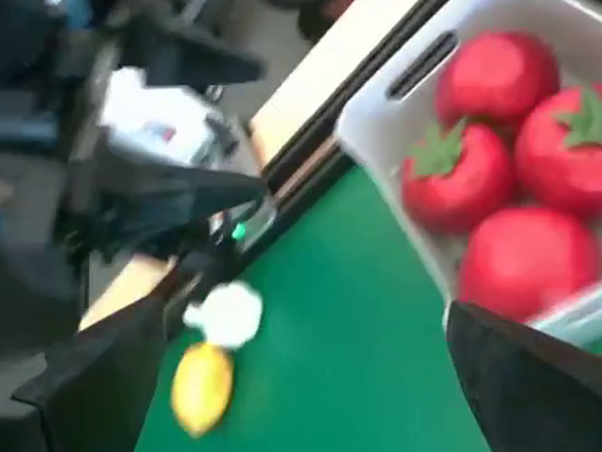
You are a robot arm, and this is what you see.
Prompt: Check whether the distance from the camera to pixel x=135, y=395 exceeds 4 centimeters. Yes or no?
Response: yes

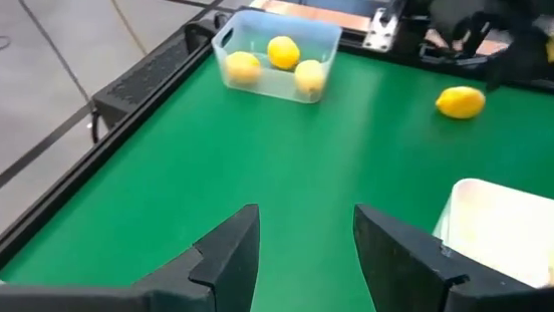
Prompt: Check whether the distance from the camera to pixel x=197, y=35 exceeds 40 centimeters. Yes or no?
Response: yes

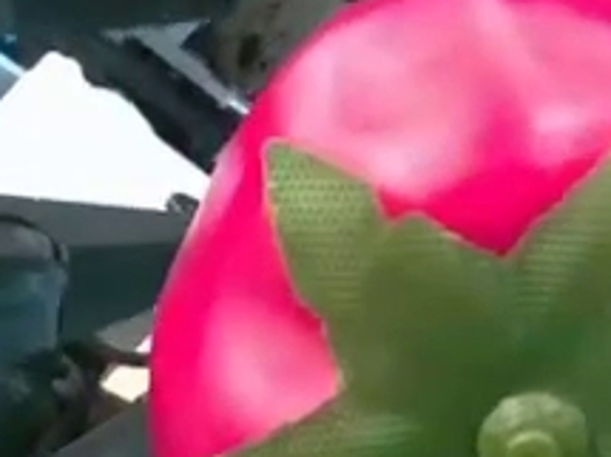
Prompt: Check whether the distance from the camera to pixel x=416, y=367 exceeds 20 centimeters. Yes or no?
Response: no

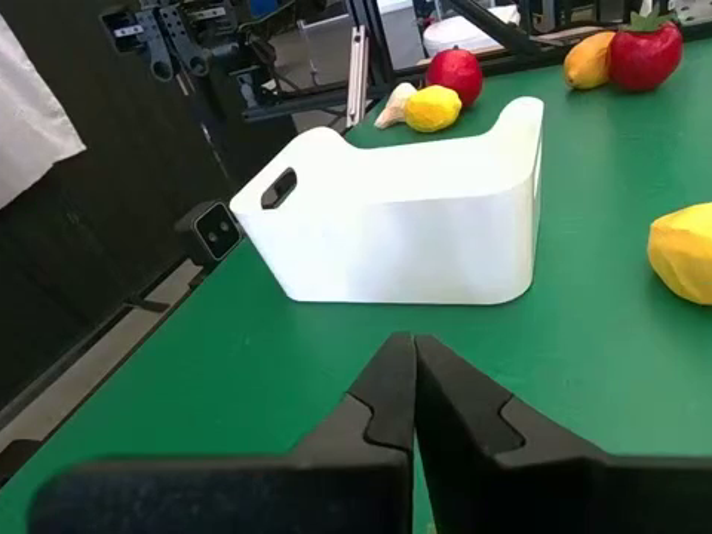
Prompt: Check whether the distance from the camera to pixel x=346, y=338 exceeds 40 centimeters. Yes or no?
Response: no

